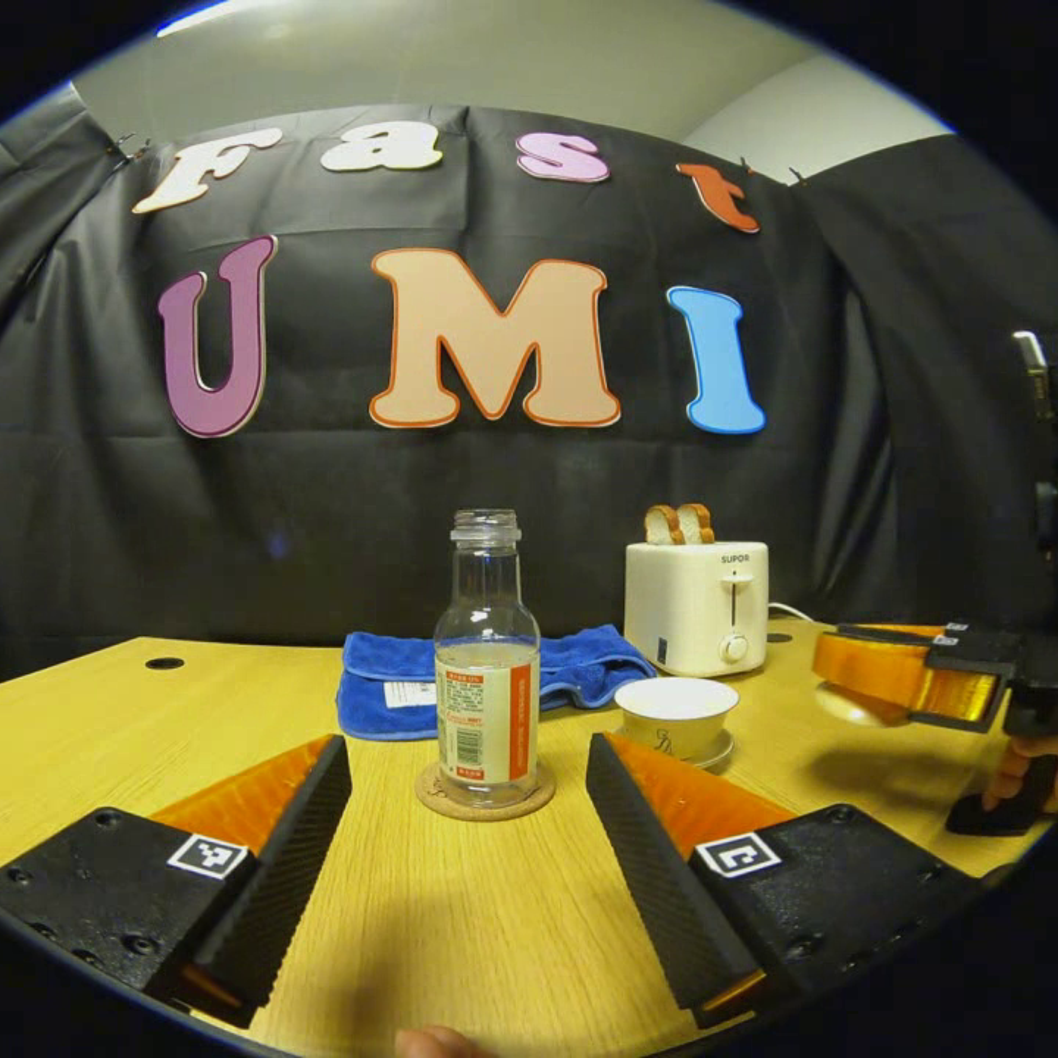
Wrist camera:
Starting at the middle of the photo, does the path to the white toaster head away from or towards the left border? away from
A mislabeled point sits on the white toaster although it was supposed to mark the bottle at <487, 637>. Is the mistake an offset to the right or left? right
If you set aside whichever of the white toaster and the cup is farther from the camera, is the cup what remains? yes
Assuming they are the same real size, which would fill more of this camera's frame, the white toaster or the bottle at <487, 637>? the bottle
With x increasing to the right across the image, is the x-coordinate of the cup greater than that of the bottle at <487, 637>? yes
